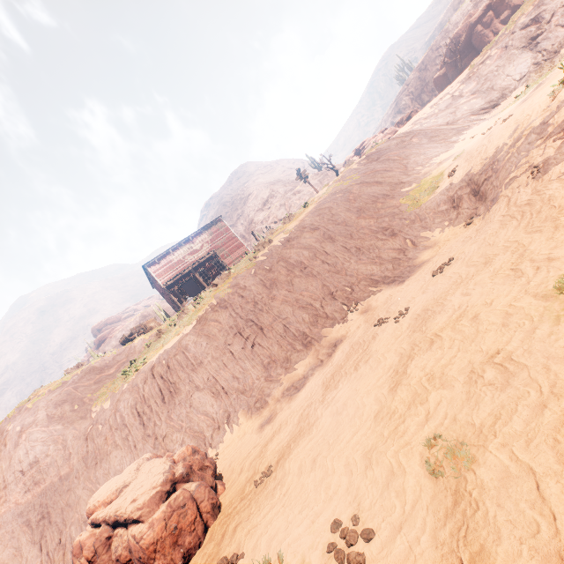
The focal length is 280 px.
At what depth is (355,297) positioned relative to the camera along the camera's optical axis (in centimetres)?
1212

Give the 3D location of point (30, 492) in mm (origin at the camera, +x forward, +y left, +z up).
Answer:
(12055, 10755, -8985)

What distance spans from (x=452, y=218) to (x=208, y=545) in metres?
13.1

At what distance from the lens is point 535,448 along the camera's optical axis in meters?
2.66

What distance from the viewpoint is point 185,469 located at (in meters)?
6.70

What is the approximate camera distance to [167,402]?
11984mm

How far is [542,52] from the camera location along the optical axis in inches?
832

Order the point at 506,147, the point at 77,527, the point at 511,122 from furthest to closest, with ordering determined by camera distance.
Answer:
the point at 77,527, the point at 511,122, the point at 506,147

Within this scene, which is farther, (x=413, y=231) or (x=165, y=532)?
(x=413, y=231)

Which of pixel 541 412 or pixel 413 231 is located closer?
pixel 541 412

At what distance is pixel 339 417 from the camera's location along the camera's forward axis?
5.86m

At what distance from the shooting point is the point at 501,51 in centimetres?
2430

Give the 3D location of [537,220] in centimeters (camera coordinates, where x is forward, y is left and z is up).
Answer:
(636, -576, 138)

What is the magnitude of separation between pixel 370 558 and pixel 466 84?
36.5 meters

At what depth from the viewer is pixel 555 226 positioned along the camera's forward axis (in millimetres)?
5727

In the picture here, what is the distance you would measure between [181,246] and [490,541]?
3176 centimetres

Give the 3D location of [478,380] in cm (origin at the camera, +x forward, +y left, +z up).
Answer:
(385, -268, -134)

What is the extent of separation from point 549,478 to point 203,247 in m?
31.6

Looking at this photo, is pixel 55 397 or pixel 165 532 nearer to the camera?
pixel 165 532

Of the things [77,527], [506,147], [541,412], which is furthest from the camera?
[77,527]

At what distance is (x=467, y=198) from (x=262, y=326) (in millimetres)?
9886

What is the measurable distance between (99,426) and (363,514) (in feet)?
46.4

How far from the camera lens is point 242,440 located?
30.3ft
